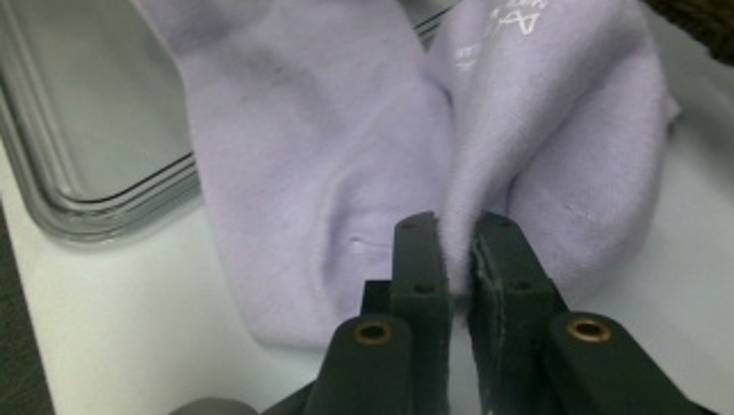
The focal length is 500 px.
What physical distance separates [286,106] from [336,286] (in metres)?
0.07

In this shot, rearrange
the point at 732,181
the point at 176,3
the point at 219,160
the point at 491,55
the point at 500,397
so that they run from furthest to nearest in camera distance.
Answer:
1. the point at 176,3
2. the point at 219,160
3. the point at 732,181
4. the point at 491,55
5. the point at 500,397

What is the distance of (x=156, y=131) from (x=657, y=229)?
0.535 feet

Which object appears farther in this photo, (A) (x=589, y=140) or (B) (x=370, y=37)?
(B) (x=370, y=37)

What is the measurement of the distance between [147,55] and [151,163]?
0.167ft

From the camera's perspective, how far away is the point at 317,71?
0.18m

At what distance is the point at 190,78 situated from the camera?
18.7 cm

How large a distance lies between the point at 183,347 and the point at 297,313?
3.3 cm

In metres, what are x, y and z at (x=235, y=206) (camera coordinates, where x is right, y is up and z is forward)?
(-0.040, 0.000, 0.157)

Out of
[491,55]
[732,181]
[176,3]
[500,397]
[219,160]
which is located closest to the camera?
[500,397]

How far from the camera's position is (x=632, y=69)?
0.09 meters

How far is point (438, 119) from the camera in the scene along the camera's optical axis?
0.16 meters

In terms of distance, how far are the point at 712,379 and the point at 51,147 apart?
0.21 m

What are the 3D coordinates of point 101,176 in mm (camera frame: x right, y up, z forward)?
(-88, 10, 173)

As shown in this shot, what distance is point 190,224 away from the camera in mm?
157

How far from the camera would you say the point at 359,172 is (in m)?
0.15

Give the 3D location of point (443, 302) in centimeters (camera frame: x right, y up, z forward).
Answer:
(1.1, -1.4, 7.2)

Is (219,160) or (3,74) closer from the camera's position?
(219,160)

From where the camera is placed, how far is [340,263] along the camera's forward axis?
0.466 ft

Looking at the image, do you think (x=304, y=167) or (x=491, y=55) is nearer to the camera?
(x=491, y=55)

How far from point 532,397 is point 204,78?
0.525 ft

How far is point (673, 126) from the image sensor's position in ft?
0.47

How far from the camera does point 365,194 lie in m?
0.15
